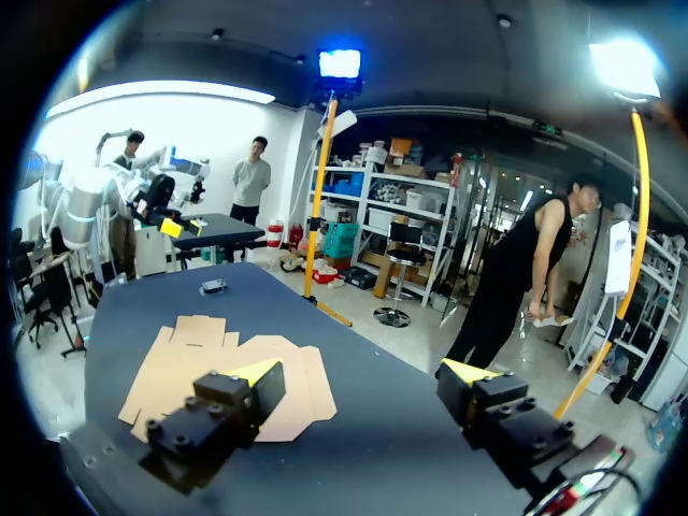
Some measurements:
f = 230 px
Q1. Compare the depth of the spot at pixel (252, 115) and the spot at pixel (254, 298). Which is farther?
A1. spot at pixel (252, 115)

Q2. Which is at a greater distance from the camera, the spot at pixel (327, 221) or the spot at pixel (382, 302)?
A2. spot at pixel (327, 221)

Q3. How far into the scene is the spot at pixel (205, 129), counting from the camera (feet)?
A3. 6.8

Q4. Could you work out the distance between the spot at pixel (205, 129) and the spot at pixel (409, 244) (feet)?
A4. 10.4

Q5. Camera distance of the spot at pixel (387, 197) (feet)?
A5. 9.0

Q6. Estimate the distance that separates the spot at pixel (254, 298) and the spot at pixel (327, 221). Report lengths in feet.
A6. 9.2

Q7. Check whether the distance from the camera to the spot at pixel (409, 244) exceeds 20 feet. (yes/no)
A7. No

